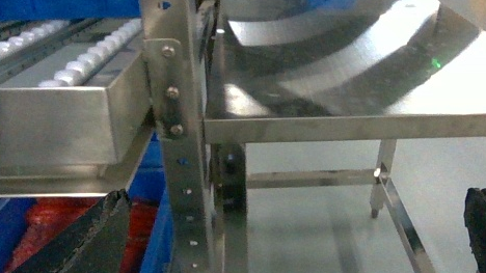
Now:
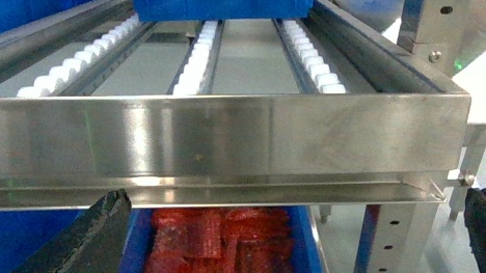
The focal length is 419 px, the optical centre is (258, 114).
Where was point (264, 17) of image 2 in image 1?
[113, 15]
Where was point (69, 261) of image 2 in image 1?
on the gripper
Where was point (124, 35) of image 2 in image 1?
out of view
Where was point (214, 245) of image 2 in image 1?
hidden
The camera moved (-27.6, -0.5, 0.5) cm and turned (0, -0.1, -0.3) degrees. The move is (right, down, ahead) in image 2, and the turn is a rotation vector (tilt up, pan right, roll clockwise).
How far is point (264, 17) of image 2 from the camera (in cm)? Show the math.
Same point in image 1: (113, 15)
Lens distortion: small
Without the rotation = (113, 15) rotated by (0, 0.1, 0.3) degrees = (114, 14)
Shift in x = 114 - 264 = -150 px
Pixels from centre = 114 - 258 = -144 px
Depth = (focal length * move right - pixels from centre * move ahead) / shift = (419 * (-27.6) - (-144) * 0.5) / (-150) = (-11564.4 - (-72)) / (-150) = -11492.4 / (-150) = 76.6 cm
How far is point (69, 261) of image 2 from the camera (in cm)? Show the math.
Same point in image 1: it moves with the camera, so can't triangulate
Estimated depth ~ 7.3 cm
